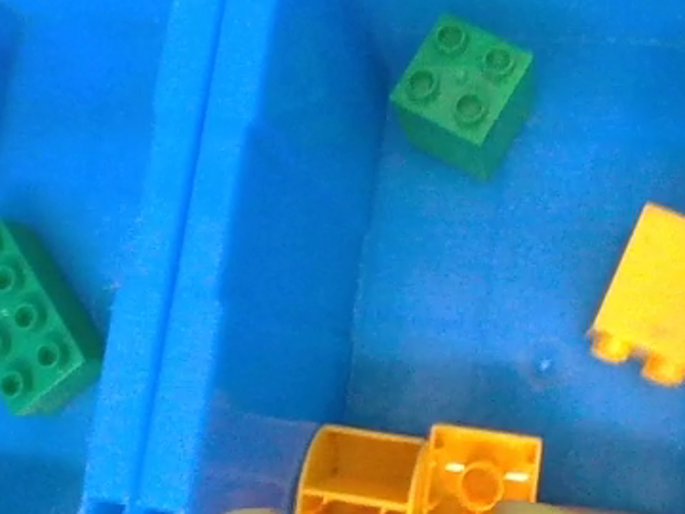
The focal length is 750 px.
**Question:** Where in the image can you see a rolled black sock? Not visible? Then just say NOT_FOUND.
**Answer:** NOT_FOUND

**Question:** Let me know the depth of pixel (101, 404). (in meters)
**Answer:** 0.147

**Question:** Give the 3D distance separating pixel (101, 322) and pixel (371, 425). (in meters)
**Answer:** 0.104

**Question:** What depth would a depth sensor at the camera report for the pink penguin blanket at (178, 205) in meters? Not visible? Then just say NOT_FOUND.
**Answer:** NOT_FOUND

